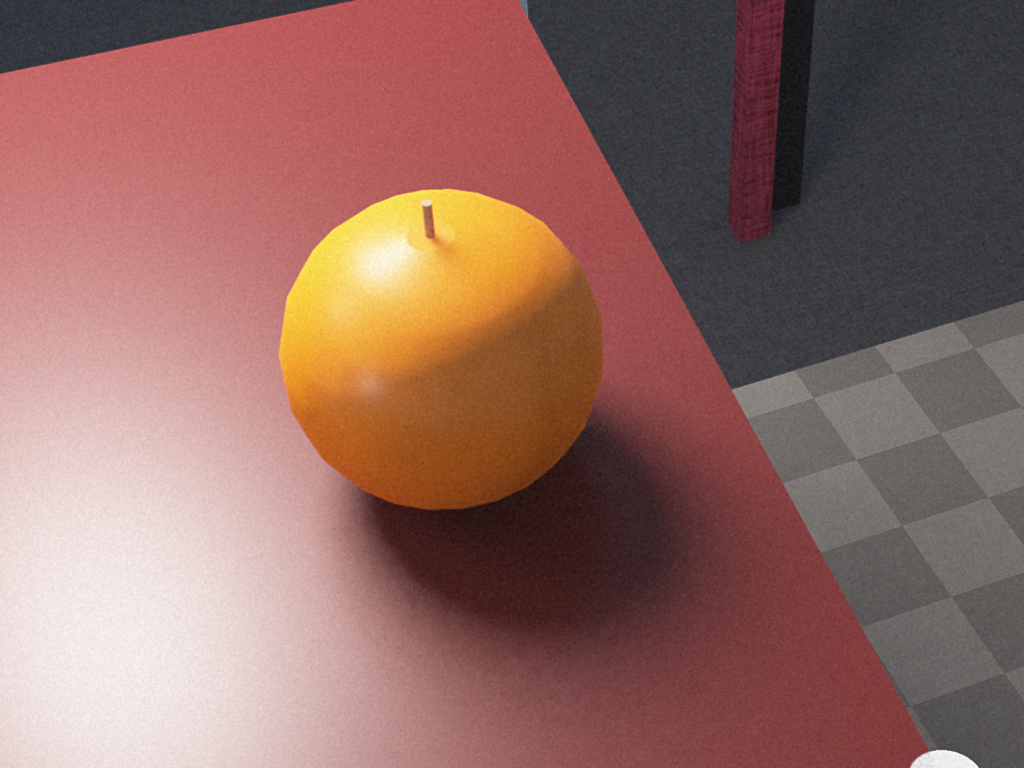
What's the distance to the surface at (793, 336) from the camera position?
1.9 m.
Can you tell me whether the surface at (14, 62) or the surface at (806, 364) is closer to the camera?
The surface at (806, 364).
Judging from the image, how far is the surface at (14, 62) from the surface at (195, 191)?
1.9 m.
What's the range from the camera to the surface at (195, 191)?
0.6 m.
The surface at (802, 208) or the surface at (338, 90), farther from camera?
The surface at (802, 208).
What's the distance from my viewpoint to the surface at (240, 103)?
0.6 m.
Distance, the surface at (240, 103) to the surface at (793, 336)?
1.4 m.
